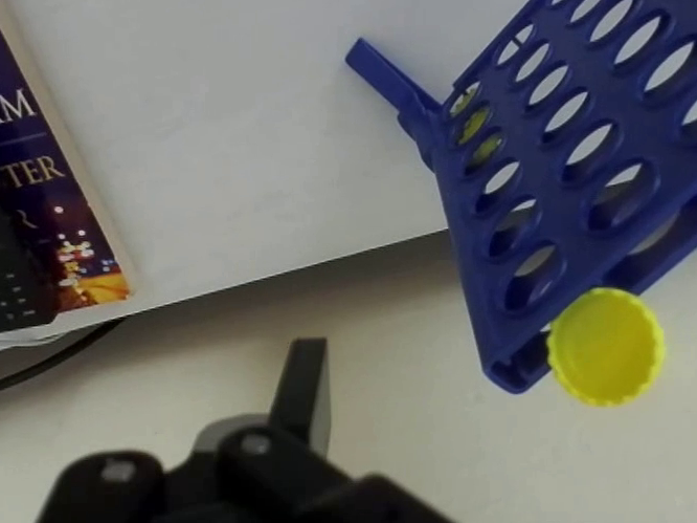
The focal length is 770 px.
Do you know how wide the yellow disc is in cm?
3.2 cm
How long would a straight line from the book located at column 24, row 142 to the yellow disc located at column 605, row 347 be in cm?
32.6 cm
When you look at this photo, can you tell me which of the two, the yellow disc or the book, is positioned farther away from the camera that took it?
The book
